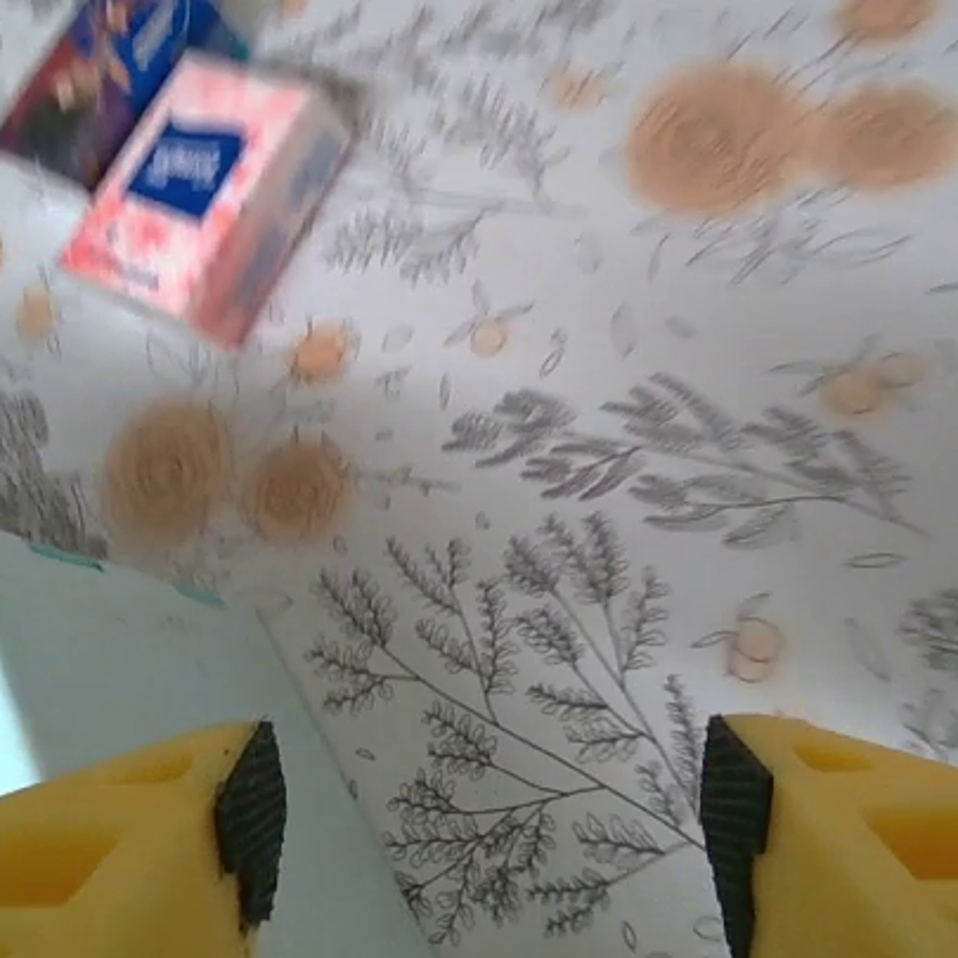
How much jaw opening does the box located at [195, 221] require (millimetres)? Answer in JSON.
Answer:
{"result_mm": 56}
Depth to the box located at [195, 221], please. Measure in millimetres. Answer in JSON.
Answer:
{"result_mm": 246}
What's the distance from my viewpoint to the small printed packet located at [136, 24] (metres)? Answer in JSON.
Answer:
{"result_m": 0.280}
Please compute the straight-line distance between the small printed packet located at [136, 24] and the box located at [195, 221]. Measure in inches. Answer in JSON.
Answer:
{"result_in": 3.2}
